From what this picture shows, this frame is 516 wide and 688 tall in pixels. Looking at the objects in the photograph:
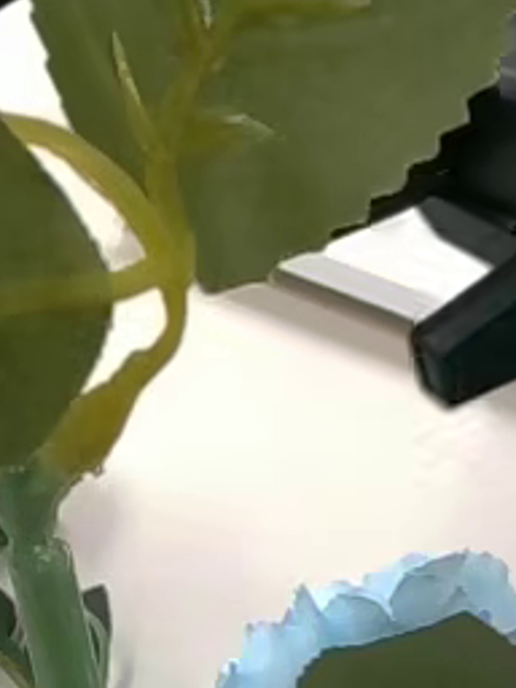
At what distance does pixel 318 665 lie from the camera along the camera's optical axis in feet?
0.987

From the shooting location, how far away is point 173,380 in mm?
585

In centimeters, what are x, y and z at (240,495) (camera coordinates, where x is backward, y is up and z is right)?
(-53.0, -7.5, -1.0)

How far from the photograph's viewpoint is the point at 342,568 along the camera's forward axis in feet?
1.677

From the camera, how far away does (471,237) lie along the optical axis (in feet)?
0.998

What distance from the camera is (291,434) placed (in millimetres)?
574

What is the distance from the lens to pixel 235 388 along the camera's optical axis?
591mm

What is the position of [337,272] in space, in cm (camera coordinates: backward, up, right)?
(-64.8, 4.3, 4.6)

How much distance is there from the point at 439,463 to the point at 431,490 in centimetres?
2.3

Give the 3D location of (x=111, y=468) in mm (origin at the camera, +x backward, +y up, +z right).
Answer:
(-522, -62, -73)

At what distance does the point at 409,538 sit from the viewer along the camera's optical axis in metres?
0.536

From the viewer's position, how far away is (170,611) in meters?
0.467

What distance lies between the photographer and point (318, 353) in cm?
63.3
